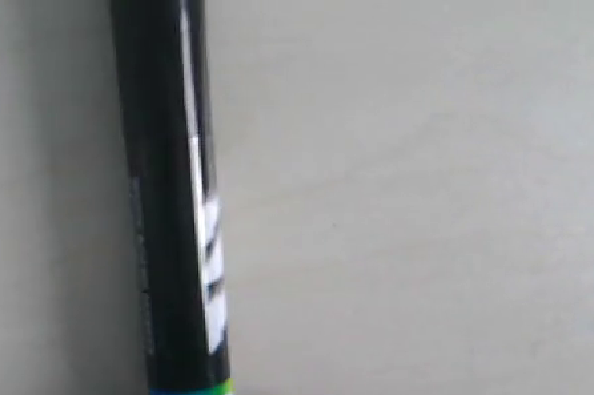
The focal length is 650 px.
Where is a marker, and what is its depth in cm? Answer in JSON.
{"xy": [160, 33], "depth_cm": 9.8}
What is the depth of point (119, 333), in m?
0.116
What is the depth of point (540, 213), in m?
0.126
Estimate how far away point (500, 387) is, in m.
0.132
